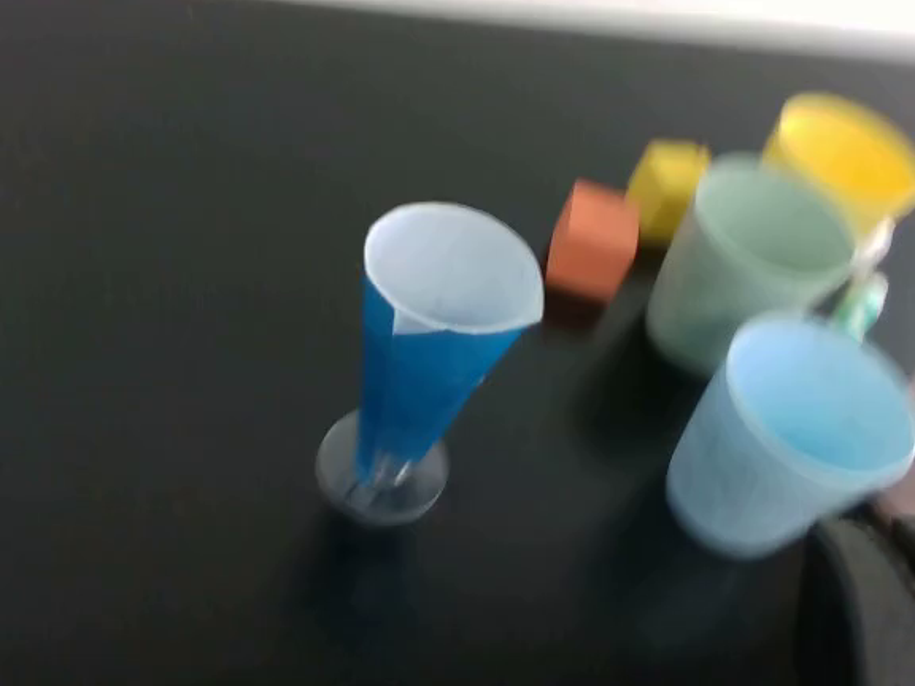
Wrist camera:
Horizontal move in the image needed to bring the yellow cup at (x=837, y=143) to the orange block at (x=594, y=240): left.
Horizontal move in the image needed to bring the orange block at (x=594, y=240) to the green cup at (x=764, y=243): right.
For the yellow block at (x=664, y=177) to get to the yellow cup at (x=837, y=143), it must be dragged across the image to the right.
